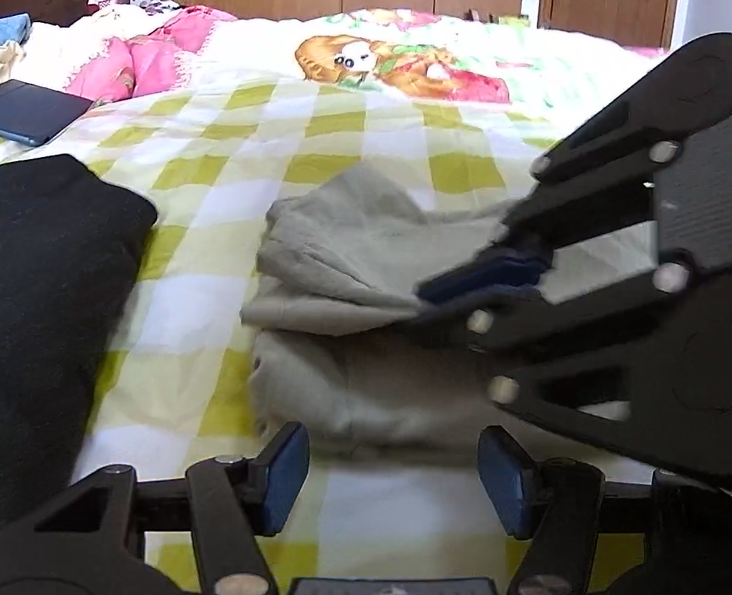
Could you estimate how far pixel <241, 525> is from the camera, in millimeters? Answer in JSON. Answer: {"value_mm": 76}
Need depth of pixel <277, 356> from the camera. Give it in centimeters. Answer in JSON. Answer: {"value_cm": 18.6}
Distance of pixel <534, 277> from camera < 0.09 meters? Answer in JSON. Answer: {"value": false}
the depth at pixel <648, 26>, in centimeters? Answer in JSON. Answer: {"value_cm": 251.1}
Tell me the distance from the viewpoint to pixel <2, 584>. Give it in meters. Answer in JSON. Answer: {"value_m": 0.050}
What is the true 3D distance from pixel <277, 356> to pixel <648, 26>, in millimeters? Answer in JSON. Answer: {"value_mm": 3374}
